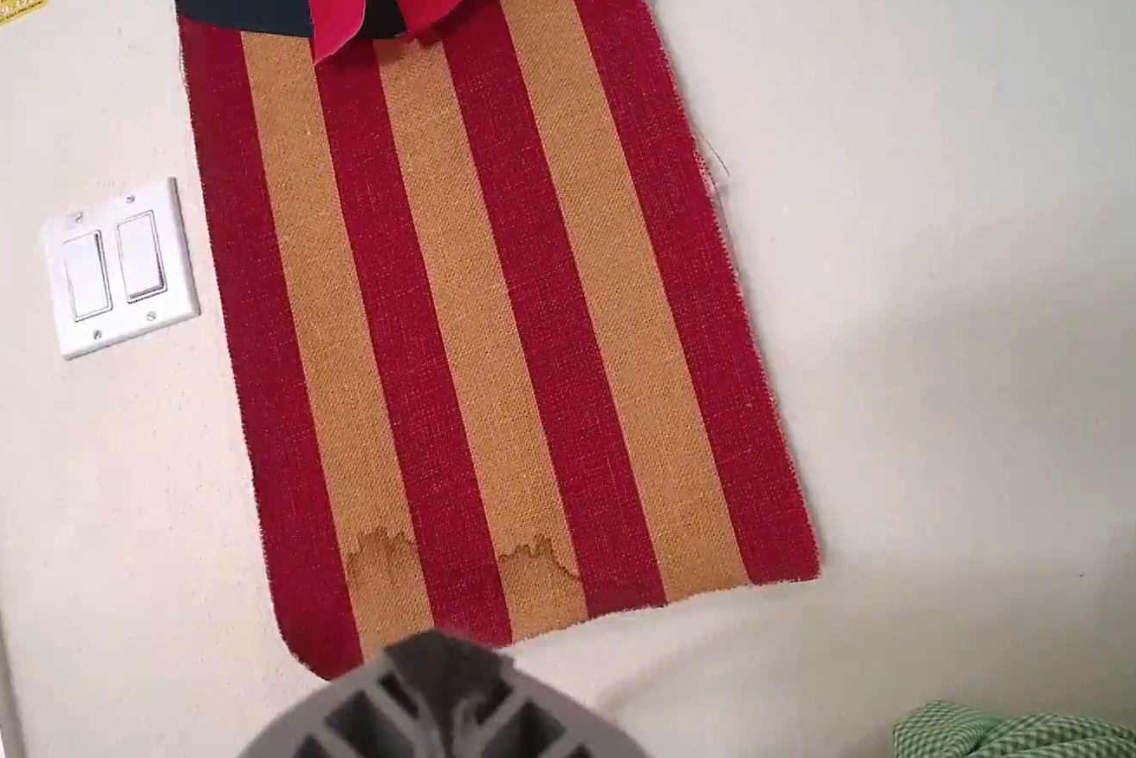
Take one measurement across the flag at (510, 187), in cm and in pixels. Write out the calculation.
Physical span ≈ 34.2 cm
Edges: (217, 276), (692, 132)
Apparent span = √((692 - 217)² + (276 - 132)²) = 496 px
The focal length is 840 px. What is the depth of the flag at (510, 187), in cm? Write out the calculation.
Depth = focal length · physical span / apparent span = 840 · 34.2 / 496 = 57.9 cm
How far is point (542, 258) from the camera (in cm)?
56.0
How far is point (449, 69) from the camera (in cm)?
58.9
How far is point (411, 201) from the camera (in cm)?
58.2
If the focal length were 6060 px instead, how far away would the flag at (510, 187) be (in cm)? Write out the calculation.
Depth = focal length · physical span / apparent span = 6060 · 34.2 / 496 = 417.8 cm
